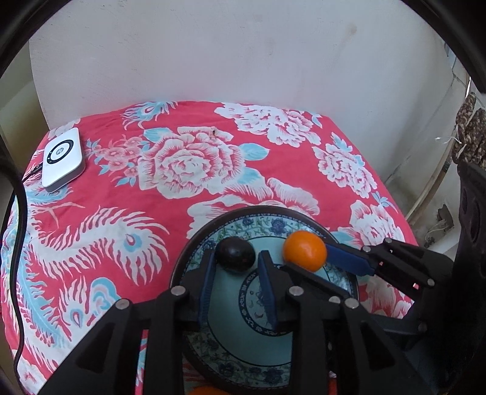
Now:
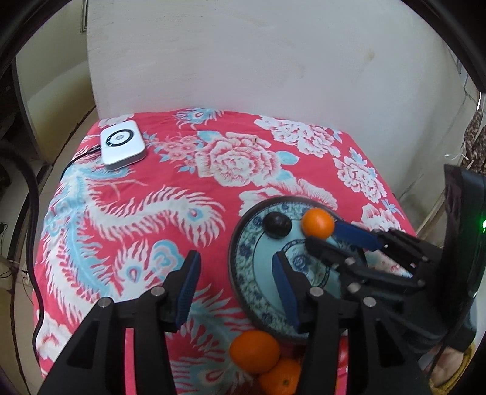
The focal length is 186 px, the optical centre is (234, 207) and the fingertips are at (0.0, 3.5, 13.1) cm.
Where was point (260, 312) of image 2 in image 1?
[217, 365]
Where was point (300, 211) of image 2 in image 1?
[268, 225]
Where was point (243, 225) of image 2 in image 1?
[189, 255]
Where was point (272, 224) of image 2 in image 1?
[226, 255]
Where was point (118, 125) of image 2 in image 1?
[62, 135]
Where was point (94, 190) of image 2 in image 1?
[35, 218]
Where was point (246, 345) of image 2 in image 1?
out of view
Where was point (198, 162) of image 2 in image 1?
[140, 170]
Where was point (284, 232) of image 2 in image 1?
[244, 267]
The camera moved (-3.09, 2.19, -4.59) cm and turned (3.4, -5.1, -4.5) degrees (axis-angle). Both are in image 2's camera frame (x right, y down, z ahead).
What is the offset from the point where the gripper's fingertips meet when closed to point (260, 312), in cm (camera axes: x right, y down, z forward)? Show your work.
Same point in image 1: (217, 365)
Lens distortion: too large to triangulate
Estimated depth ≈ 12.6 cm
Right of the camera ≈ 2.0 cm
Down from the camera ≈ 8.0 cm
From the fingertips = (right, down, depth) - fingertips = (2.0, 8.0, 12.6) - (0.0, 3.5, 13.1) = (2.0, 4.5, -0.5) cm
Between the fingers? no
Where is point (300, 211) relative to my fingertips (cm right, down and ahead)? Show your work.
Same point in image 1: (268, 225)
Lens distortion: small
With the camera's turn undone = (268, 225) rotated by (-3.4, 5.1, 4.5) degrees = (284, 240)
Disparity in y = 240 - 211 = 29 px
Pixels from centre = 240 - 207 = 33 px
Depth = (focal length × move down - pixels from centre × move ahead) / disparity = (186 × 2.19 - 33 × (-4.59)) / 29 = (407.34 - (-151.47)) / 29 = 558.81 / 29 = 19.3 cm
Right of the camera ≈ 7.0 cm
Down from the camera ≈ 0.4 cm
From the fingertips = (right, down, depth) - fingertips = (7.0, 0.4, 19.3) - (0.0, 3.5, 13.1) = (7.0, -3.1, 6.2) cm
Between the fingers? no
